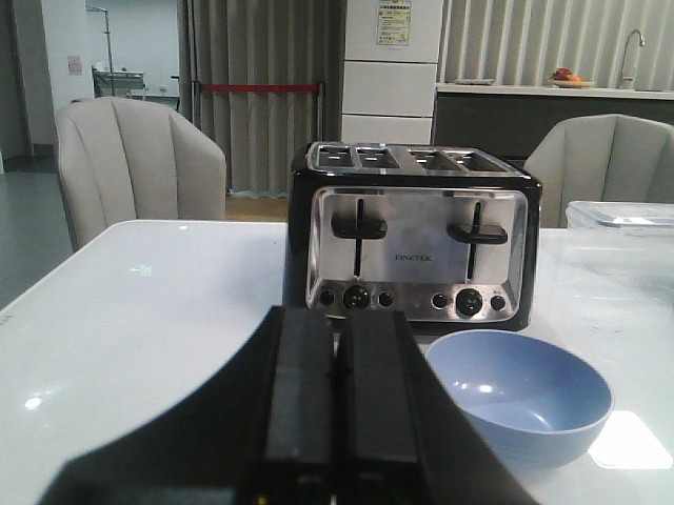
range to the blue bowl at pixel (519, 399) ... 434 mm.
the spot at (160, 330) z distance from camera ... 543 mm.
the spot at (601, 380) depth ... 384 mm.
